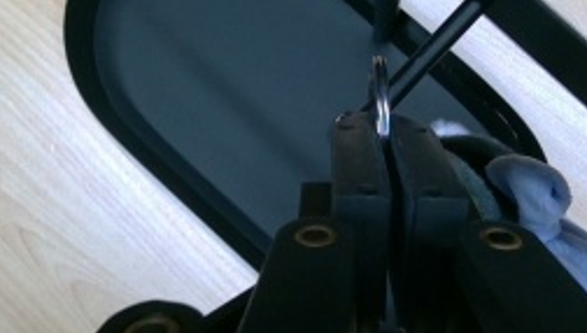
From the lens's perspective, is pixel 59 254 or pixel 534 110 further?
pixel 59 254

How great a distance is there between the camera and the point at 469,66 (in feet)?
0.916

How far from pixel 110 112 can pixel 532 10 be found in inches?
10.47

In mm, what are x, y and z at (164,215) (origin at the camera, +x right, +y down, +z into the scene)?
(-76, 29, 310)

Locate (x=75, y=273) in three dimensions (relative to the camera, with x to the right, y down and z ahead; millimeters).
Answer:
(-130, 64, 319)

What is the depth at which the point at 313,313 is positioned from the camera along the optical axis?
0.060 metres

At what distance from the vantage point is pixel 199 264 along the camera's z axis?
0.307m

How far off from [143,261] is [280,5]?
0.172 m

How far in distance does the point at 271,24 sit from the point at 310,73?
1.46 inches

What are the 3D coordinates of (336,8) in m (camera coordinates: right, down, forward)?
(0.025, -0.092, 0.288)

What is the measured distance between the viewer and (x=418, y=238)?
0.257 ft

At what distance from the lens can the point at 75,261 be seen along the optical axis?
319 mm

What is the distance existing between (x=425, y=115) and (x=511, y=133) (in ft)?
0.161

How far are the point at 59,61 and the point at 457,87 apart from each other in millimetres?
238

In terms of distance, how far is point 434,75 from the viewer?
0.280 m

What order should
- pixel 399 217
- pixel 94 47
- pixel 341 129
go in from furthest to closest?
pixel 94 47 → pixel 341 129 → pixel 399 217

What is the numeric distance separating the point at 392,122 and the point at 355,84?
0.589 ft

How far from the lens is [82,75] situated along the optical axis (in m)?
0.312

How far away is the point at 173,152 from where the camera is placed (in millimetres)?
306

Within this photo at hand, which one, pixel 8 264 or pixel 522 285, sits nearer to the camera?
pixel 522 285

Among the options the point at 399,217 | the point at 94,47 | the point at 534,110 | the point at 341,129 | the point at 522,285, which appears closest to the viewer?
the point at 522,285

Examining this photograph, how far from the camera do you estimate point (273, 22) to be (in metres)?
0.294

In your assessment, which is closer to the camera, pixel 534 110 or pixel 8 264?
pixel 534 110
